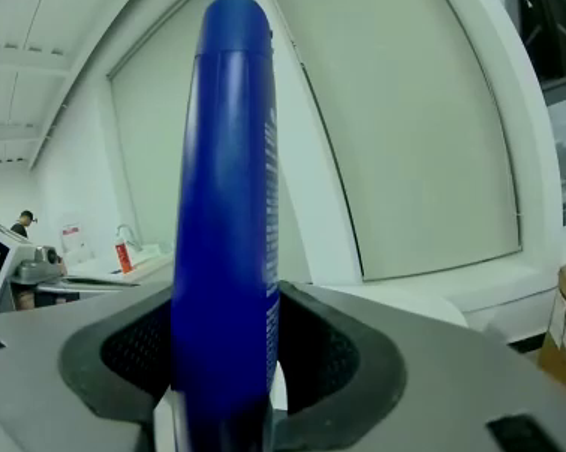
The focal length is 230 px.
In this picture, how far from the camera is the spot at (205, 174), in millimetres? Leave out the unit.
64
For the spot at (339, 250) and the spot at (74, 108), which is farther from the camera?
spot at (74, 108)
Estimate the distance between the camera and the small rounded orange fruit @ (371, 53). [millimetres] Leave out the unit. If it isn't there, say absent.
absent
